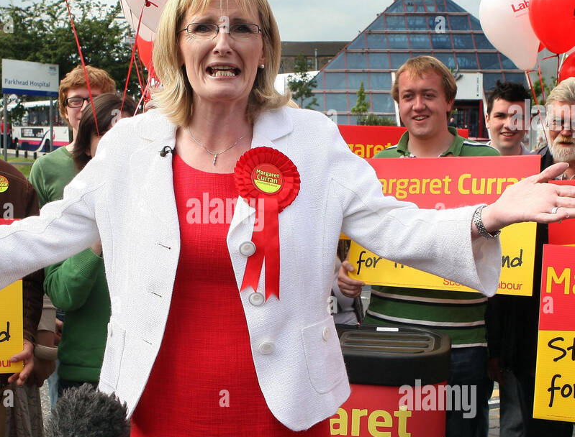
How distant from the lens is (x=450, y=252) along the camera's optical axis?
1.94 metres

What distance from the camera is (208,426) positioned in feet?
6.39

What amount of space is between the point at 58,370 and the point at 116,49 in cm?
2721

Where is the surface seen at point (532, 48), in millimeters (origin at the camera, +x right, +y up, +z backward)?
(2062, 1438, -6483)

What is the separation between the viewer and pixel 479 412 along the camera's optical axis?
3938 millimetres

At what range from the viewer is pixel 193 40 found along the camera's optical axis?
2040mm

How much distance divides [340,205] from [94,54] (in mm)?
27863

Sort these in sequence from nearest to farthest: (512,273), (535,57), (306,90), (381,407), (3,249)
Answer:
(3,249)
(381,407)
(512,273)
(535,57)
(306,90)

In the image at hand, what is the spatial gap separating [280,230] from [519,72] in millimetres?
43175

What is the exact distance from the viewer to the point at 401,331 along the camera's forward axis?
133 inches

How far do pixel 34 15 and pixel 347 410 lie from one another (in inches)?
1121

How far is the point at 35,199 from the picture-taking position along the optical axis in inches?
132

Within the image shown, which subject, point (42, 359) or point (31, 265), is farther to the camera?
point (42, 359)

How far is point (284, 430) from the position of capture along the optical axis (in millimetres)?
1964

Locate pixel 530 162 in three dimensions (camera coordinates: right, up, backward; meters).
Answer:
(1.24, 0.29, -3.91)

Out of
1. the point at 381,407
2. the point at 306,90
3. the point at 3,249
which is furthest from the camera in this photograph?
the point at 306,90

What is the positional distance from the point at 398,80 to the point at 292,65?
53.5 m

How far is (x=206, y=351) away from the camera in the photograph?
193cm

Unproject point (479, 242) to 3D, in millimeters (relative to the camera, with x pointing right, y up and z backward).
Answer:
(496, -64, -1955)

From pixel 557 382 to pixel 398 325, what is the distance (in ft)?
2.79

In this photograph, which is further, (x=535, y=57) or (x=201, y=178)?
(x=535, y=57)

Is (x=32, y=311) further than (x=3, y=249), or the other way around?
(x=32, y=311)

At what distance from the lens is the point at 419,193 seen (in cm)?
397
